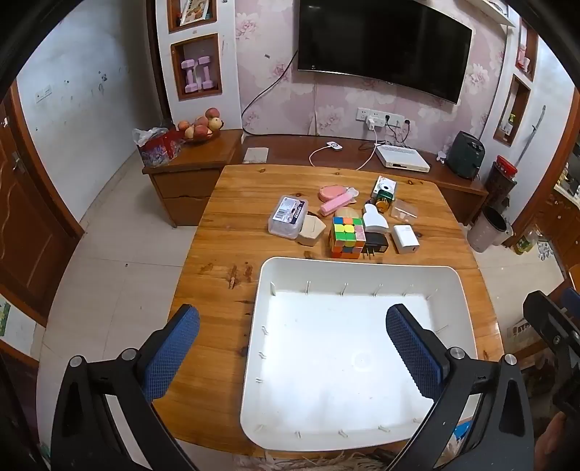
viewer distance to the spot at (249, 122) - 1290 millimeters
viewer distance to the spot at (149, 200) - 1506 millimeters
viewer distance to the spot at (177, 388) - 250 millimeters
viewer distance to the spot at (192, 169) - 970 millimeters
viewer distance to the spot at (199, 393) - 251 millimeters
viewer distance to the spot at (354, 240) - 368 millimeters
